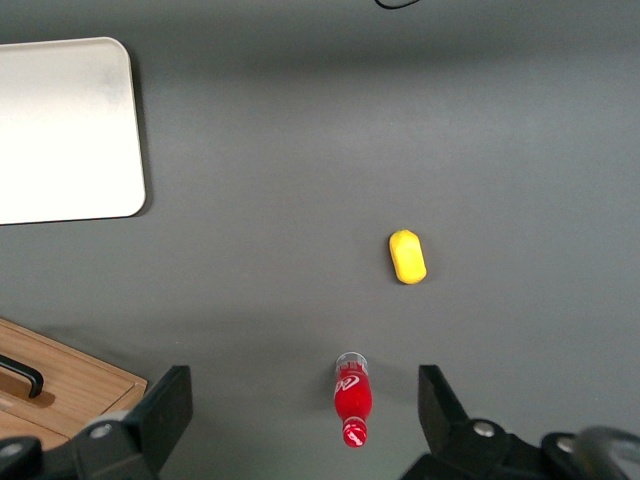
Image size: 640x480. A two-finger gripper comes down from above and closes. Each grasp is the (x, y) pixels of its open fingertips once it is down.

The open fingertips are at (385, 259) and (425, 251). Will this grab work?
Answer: Yes

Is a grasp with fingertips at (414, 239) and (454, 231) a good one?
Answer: No

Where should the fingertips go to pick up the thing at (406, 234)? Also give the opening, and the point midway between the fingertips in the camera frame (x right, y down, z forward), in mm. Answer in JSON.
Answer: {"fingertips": [[384, 259], [425, 250]], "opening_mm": 63, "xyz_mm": [122, 23, 588]}

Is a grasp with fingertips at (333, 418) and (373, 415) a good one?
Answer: Yes

